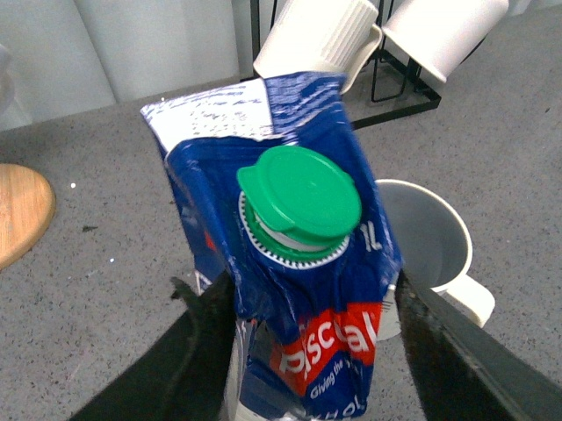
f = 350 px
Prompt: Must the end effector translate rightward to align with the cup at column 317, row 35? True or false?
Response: True

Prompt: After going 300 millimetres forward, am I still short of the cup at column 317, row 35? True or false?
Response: False

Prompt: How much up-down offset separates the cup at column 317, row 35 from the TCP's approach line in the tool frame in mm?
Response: up 52

